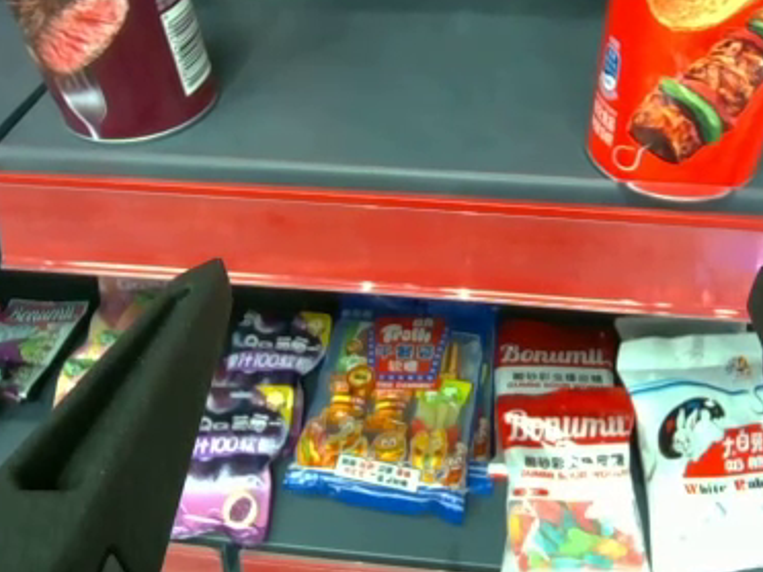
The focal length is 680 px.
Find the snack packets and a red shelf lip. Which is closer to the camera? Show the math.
Snack packets: at (403, 419), depth ≈ 61.1 cm
Red shelf lip: at (466, 234), depth ≈ 25.1 cm
Compare the depths: 25.1 < 61.1
Closer: red shelf lip
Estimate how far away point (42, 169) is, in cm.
27.3
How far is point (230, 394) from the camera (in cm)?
65.7
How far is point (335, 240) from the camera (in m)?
0.258
